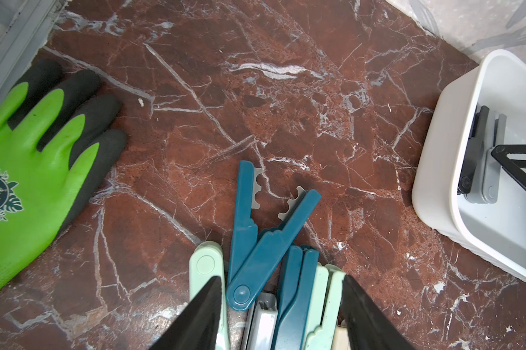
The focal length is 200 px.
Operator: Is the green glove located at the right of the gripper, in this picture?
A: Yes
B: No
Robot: B
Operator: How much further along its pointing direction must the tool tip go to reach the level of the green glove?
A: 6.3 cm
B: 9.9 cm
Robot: B
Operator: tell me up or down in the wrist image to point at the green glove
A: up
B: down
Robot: A
